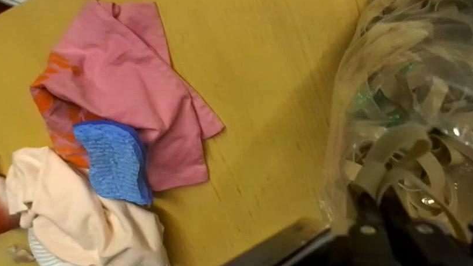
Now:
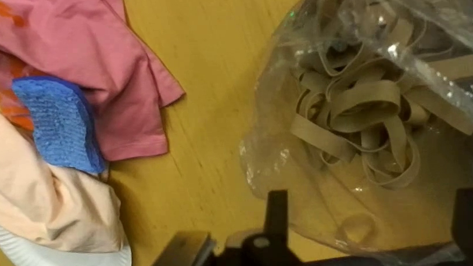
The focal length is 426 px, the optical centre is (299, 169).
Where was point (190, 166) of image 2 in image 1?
[228, 192]
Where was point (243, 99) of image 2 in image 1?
[280, 130]
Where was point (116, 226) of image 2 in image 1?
[161, 250]
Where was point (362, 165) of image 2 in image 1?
[406, 201]
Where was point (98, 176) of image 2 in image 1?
[144, 205]
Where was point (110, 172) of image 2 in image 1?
[153, 199]
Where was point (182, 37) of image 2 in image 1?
[222, 76]
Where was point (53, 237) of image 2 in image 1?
[104, 264]
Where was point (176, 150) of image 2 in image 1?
[216, 178]
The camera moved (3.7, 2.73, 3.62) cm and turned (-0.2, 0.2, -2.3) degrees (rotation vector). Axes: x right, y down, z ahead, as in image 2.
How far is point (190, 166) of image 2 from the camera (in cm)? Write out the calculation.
In image 1: (228, 192)
Lens distortion: small
Without the rotation = (228, 192) rotated by (0.2, -0.2, 2.3) degrees = (226, 188)
Shift in x = 226 - 190 = 36 px
Pixels from centre = 226 - 299 = -73 px
Depth = (focal length × move right - pixels from centre × move ahead) / shift = (426 × 3.7 - (-73) × 3.62) / 36 = (1576.2 - (-264.26)) / 36 = 1840.46 / 36 = 51.1 cm
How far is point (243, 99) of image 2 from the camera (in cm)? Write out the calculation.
In image 1: (280, 130)
Lens distortion: small
Without the rotation = (280, 130) rotated by (0.2, -0.2, 2.3) degrees = (280, 128)
Shift in x = 280 - 243 = 37 px
Pixels from centre = 280 - 299 = -19 px
Depth = (focal length × move right - pixels from centre × move ahead) / shift = (426 × 3.7 - (-19) × 3.62) / 37 = (1576.2 - (-68.78)) / 37 = 1644.98 / 37 = 44.5 cm
